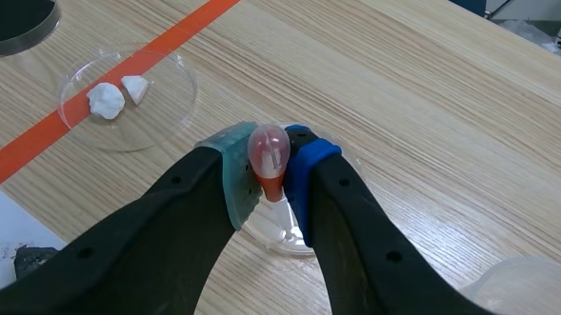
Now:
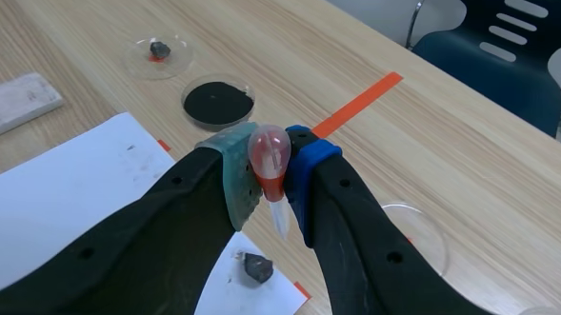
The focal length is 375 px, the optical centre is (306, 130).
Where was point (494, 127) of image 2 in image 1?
[415, 12]
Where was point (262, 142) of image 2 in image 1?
moved
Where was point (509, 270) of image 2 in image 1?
[448, 195]
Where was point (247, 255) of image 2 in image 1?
[21, 251]
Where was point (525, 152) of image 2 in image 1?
[455, 40]
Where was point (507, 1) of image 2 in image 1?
out of view
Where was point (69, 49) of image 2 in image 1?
out of view
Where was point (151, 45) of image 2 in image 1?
out of view
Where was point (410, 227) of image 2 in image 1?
hidden
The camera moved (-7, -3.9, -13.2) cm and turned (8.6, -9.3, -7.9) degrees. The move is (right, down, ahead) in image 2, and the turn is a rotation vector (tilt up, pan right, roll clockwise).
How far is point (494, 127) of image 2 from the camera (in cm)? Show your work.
Same point in image 1: (415, 12)
Lens distortion: small
With the camera's turn undone = (415, 12) rotated by (-8.6, 9.3, 7.9) degrees = (492, 86)
Disparity in y = 86 − 127 = -41 px
Pixels from centre = 86 − 130 = -44 px
Depth = (focal length × move down − pixels from centre × move ahead) / disparity = (375 × (-3.9) − (-44) × (-13.2)) / (-41) = (-1462.5 − 580.8) / (-41) = -2043.3 / (-41) = 49.8 cm
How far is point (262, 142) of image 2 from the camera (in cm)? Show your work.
Same point in image 1: it moved, so can't triangulate
Depth by eye ≈ 9.8 cm
